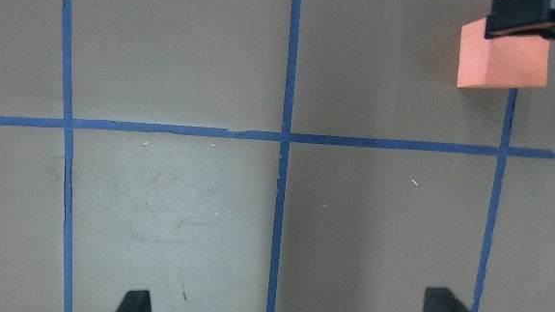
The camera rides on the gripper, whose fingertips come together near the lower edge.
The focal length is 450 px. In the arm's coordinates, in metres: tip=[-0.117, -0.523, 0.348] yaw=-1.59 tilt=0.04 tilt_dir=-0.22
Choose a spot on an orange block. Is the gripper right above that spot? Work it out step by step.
Orange block: at (507, 61)
Spot straight below the gripper: (269, 170)
Error right in the picture ≈ 0.223 m
Error up in the picture ≈ 0.108 m
Picture right, in the arm's axes = (cos(yaw), sin(yaw)) = (cos(-1.59), sin(-1.59)) = (-0.019, -1.000)
Picture up, in the arm's axes = (-sin(yaw), cos(yaw)) = (1.000, -0.019)
Move = error right × picture right + error up × picture up = 0.223 × (-0.019, -1.000) + 0.108 × (1.000, -0.019) = (0.104, -0.225) m
Target = tip + move = (-0.117, -0.523) + (0.104, -0.225) = (-0.013, -0.748) m
Length of the move = √(0.104² + (-0.225)²) = 0.248 m
Lined up (within 0.02 m)? 0.248 ≥ 0.02, so no
